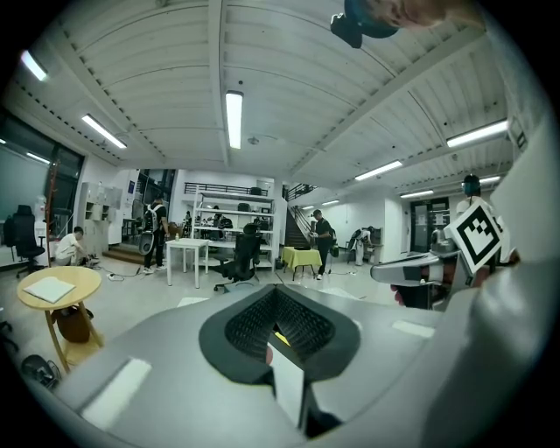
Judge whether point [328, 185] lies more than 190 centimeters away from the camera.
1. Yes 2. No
1

